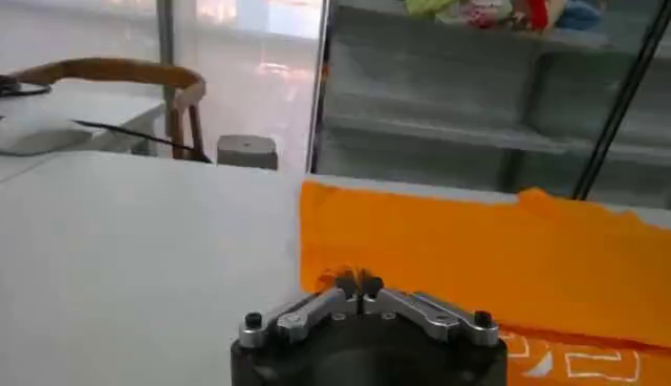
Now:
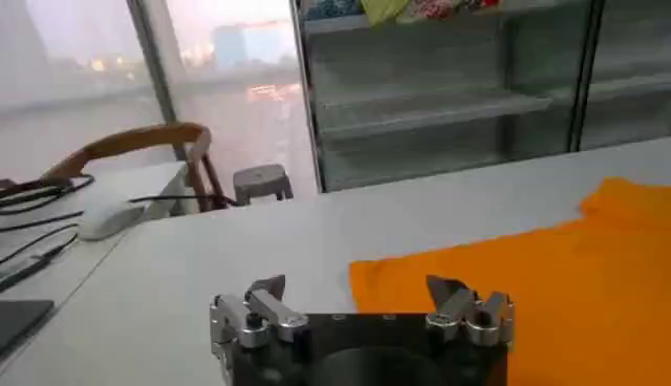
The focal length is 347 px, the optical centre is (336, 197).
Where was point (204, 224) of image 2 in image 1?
[159, 171]
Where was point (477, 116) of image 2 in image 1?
[489, 143]
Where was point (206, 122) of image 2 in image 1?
[205, 74]
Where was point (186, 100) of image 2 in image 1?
[190, 47]
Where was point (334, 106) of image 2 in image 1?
[345, 94]
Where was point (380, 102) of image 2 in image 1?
[392, 102]
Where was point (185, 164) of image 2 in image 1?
[163, 103]
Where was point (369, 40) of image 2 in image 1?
[399, 35]
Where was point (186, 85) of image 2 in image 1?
[194, 31]
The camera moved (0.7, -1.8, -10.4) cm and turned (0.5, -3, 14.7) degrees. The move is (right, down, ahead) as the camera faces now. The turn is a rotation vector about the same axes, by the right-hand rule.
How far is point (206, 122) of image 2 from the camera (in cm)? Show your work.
Same point in image 1: (205, 74)
Lens distortion: small
Corrected for the turn = (205, 74) rotated by (-0.5, 3, -14.7) degrees = (200, 114)
Disparity in y = 114 - 122 = -8 px, too small to triangulate
Depth by eye ~ 176.8 cm
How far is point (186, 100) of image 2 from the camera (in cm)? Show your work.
Same point in image 1: (190, 47)
Lens distortion: small
Corrected for the turn = (190, 47) rotated by (-0.5, 3, -14.7) degrees = (179, 92)
Disparity in y = 92 - 100 = -8 px, too small to triangulate
Depth by eye ~ 171.7 cm
